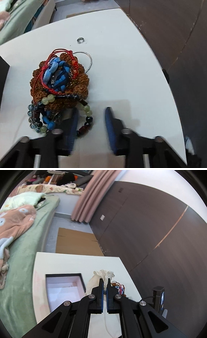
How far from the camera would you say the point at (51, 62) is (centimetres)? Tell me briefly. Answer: The camera sees the point at (51, 62) at a depth of 11.4 centimeters.
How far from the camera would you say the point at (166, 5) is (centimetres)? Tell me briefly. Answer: The camera sees the point at (166, 5) at a depth of 41.3 centimeters.
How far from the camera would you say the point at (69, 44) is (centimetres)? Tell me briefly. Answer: The camera sees the point at (69, 44) at a depth of 18.7 centimeters.
